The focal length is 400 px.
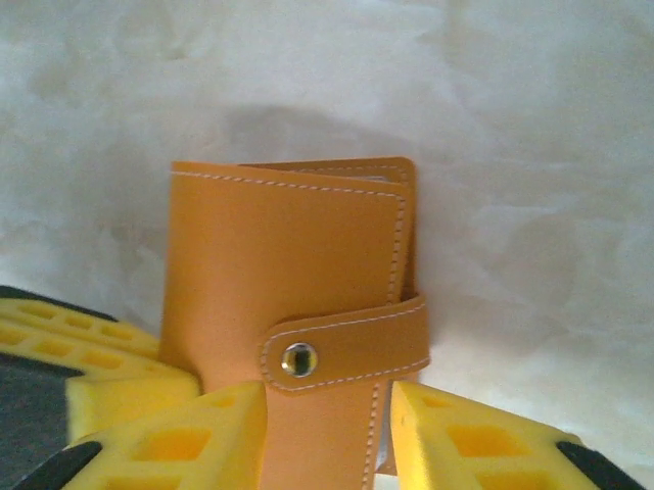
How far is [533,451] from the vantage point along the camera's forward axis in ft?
0.200

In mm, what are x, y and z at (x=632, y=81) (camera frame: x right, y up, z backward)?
(80, 44, -104)

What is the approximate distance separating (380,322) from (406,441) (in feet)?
0.127

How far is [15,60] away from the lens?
0.598 ft

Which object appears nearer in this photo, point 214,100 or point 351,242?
point 351,242

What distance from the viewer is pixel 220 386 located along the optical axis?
0.402 ft

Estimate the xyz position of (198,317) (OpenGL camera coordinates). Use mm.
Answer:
(-39, -21, -122)

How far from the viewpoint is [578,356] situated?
0.374ft

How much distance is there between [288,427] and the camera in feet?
0.394

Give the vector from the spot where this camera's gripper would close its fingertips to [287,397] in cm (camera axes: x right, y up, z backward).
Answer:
(-1.2, -0.8, -2.5)

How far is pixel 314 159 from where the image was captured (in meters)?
0.136

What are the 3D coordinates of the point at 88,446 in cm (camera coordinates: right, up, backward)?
(-3.7, -3.1, -6.2)

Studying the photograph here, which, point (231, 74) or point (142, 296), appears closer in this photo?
point (231, 74)

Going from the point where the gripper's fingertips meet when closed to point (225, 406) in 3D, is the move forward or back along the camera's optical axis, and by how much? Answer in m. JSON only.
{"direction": "back", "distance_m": 0.017}

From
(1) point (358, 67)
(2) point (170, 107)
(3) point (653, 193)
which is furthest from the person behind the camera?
(2) point (170, 107)

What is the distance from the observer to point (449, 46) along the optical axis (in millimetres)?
119

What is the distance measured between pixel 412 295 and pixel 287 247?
0.135 ft

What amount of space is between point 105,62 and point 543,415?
0.676 feet

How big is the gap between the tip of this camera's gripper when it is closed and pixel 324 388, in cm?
2.2

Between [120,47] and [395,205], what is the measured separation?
0.134 metres

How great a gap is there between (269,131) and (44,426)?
0.348ft

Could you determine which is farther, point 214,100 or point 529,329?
point 214,100

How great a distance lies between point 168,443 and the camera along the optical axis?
2.76 inches

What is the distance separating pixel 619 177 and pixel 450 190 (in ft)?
0.145

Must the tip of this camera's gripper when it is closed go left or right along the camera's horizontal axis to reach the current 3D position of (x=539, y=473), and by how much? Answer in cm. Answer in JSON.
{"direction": "right", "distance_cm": 3.0}

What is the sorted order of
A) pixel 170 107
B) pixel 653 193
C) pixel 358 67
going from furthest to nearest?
pixel 170 107, pixel 358 67, pixel 653 193

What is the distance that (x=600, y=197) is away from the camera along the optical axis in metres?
0.109
